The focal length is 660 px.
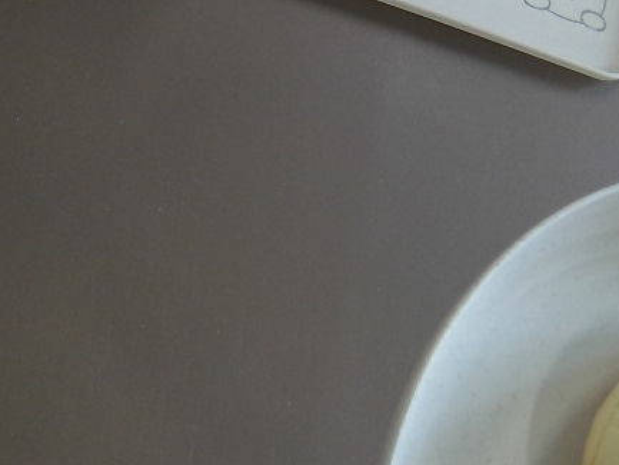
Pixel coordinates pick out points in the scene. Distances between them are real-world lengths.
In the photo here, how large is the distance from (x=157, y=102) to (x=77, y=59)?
44 millimetres

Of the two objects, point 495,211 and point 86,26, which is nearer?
point 86,26

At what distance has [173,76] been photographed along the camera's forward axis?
0.353 meters

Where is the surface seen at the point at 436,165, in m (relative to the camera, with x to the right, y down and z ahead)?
(0.073, -0.038, 0.381)

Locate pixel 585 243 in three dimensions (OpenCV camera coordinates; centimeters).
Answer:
(7.8, 0.3, 18.6)

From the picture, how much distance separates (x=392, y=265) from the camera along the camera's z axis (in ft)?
1.198

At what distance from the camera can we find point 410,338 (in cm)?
36.1

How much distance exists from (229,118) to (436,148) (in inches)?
4.69

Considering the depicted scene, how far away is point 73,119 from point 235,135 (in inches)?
3.18

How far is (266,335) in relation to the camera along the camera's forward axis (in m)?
0.342

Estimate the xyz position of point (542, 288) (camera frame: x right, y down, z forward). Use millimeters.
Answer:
(65, 16, 185)

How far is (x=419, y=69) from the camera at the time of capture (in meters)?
0.388

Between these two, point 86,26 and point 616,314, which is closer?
point 616,314

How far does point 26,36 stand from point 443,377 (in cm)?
27.6

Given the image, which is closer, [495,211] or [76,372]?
[76,372]

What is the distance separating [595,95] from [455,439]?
310 mm

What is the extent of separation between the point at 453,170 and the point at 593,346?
0.677 feet

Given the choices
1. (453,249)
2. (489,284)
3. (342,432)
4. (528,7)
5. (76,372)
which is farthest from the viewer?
(528,7)

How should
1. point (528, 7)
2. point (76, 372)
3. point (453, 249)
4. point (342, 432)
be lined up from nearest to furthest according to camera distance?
point (76, 372) < point (342, 432) < point (453, 249) < point (528, 7)

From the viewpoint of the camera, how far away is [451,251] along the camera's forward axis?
1.230 ft

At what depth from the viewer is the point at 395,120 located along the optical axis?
1.245 ft

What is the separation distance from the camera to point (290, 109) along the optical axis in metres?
0.365

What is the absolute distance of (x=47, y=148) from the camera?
13.05 inches
